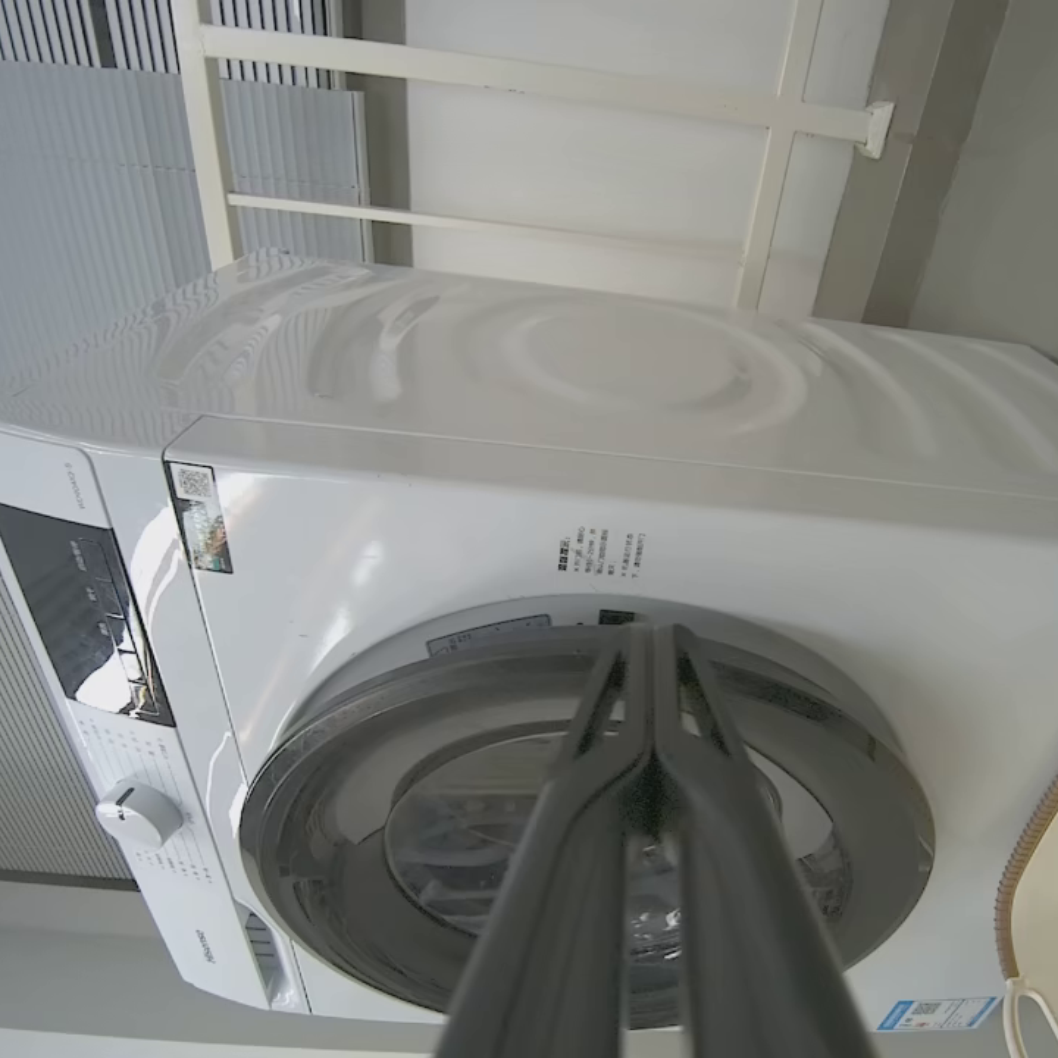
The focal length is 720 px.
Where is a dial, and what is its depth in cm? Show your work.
Position in the image: (137, 814)
Edges: (112, 790), (164, 842)
Apparent size = √((164 - 112)² + (842 - 790)²) = 74 px
Actual size ≈ 5.5 cm
Depth = focal length · actual size / apparent size = 720 · 5.5 / 74 = 53.5 cm
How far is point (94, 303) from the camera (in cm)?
118.8
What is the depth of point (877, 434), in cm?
50.5
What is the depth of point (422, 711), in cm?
41.6
